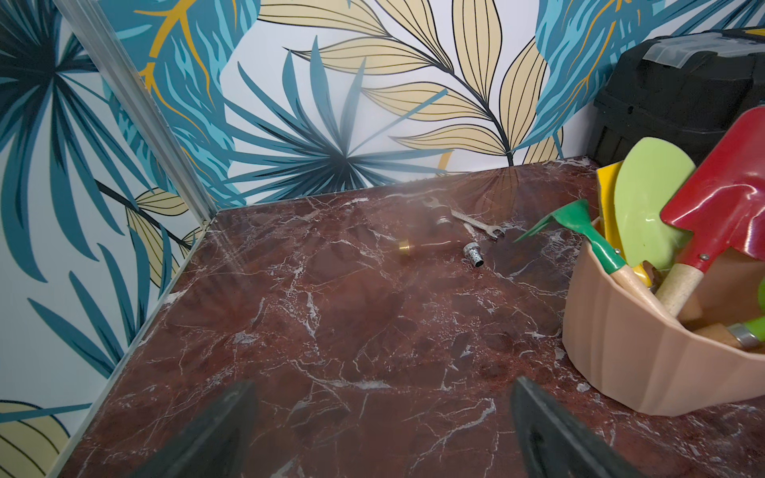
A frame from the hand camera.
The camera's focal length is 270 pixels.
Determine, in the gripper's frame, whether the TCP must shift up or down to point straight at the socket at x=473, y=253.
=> For pointing at the socket at x=473, y=253, the required vertical shift in the tool frame is down.
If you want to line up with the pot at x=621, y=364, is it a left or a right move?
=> Right, as far as I can tell.
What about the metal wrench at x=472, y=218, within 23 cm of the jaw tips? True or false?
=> false
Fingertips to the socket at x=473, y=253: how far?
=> Roughly 30.1 cm.
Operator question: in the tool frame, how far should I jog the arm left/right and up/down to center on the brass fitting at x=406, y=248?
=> In the gripper frame, pointing the fingers straight at the brass fitting at x=406, y=248 calls for a shift of 3.5 cm right and 9.7 cm down.
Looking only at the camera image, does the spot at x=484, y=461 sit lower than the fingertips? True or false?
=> True.
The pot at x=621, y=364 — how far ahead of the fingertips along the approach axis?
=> The pot at x=621, y=364 is 7.8 cm ahead.
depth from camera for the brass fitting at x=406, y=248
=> It's roughly 38.2 cm from the lens.
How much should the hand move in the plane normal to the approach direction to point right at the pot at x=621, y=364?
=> To line the gripper up with the pot at x=621, y=364 in its own frame, it should move 18.2 cm right and 8.4 cm down.
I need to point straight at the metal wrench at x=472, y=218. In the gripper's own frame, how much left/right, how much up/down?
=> To center the metal wrench at x=472, y=218 on the tool axis, the gripper moves 14.8 cm right and 8.4 cm down.
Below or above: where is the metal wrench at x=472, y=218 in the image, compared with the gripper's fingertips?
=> The metal wrench at x=472, y=218 appears above the gripper's fingertips in the image.
